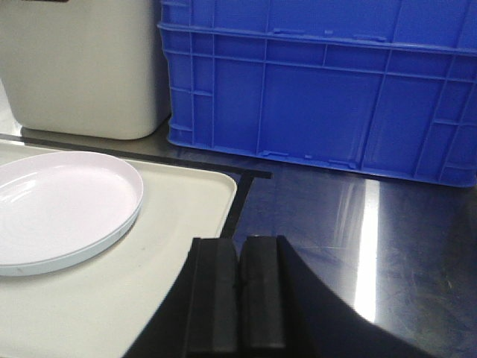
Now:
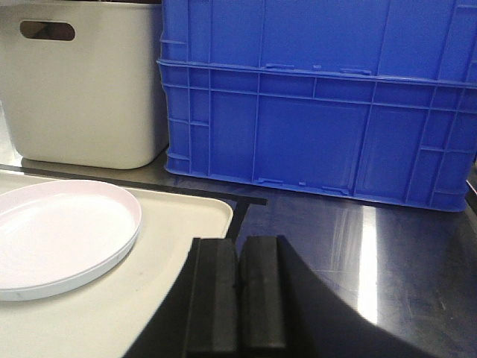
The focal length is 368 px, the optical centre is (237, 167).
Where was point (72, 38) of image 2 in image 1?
[67, 1]
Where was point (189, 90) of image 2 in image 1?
[192, 57]
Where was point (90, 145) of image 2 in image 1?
[90, 114]
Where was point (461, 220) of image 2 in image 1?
[470, 196]
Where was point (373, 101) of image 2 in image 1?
[387, 70]
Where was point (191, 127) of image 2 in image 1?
[194, 96]
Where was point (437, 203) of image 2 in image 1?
[447, 178]
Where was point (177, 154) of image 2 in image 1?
[179, 124]
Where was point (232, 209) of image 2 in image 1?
[236, 183]
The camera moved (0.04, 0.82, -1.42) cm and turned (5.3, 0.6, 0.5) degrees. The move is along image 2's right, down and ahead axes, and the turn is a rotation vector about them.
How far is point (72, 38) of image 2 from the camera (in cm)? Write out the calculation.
In image 1: (67, 1)
Lens distortion: small
Corrected for the turn = (67, 1) rotated by (-5.3, -0.6, -0.5) degrees = (67, 41)
Parallax in x = 67 - 72 = -5 px, too small to triangulate
Depth by eye: about 48.4 cm
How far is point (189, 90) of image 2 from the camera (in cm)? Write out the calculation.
In image 1: (192, 57)
Lens distortion: small
Corrected for the turn = (192, 57) rotated by (-5.3, -0.6, -0.5) degrees = (188, 93)
Parallax in y = 93 - 90 = 3 px, too small to triangulate
Depth by eye: about 48.7 cm
